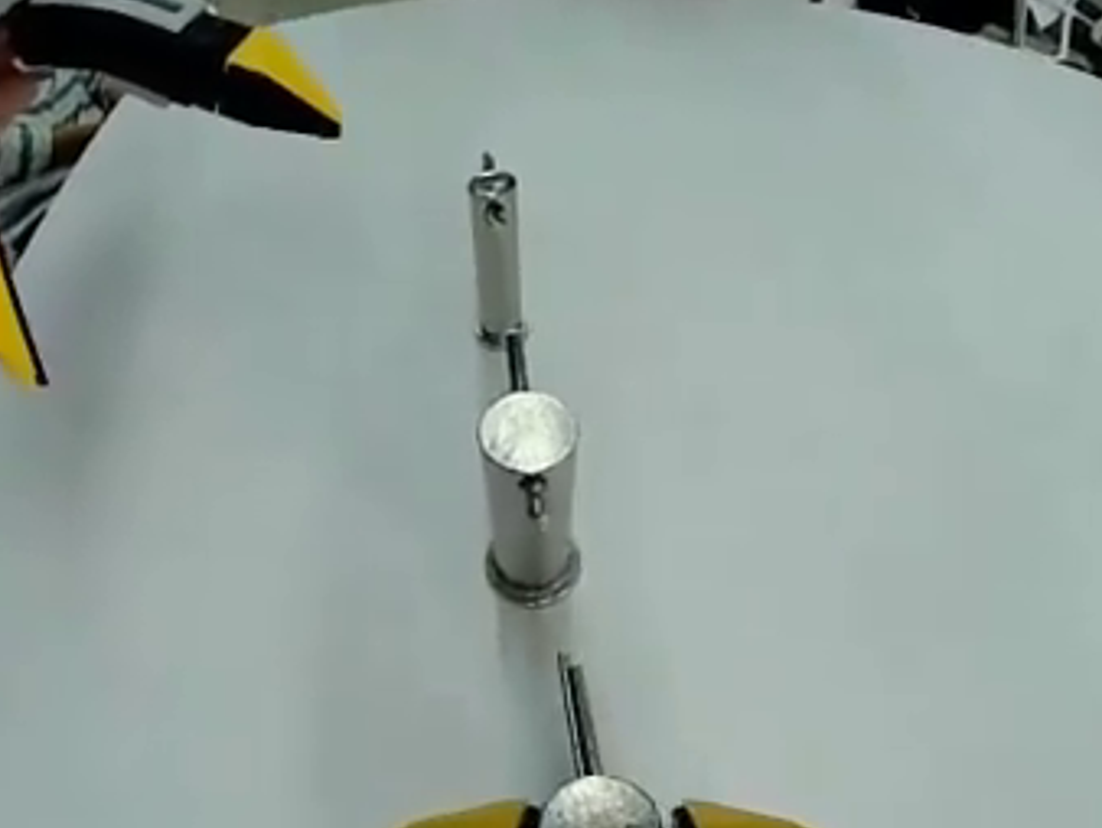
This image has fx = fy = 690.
Depth of the metal pin near (529, 431) from the viewer (inches)? Roughly is fine.
5 in
Is the metal pin near (529, 431) more than 0.3 in wide, edge to edge? Write 1 for yes and 0 for no.
1
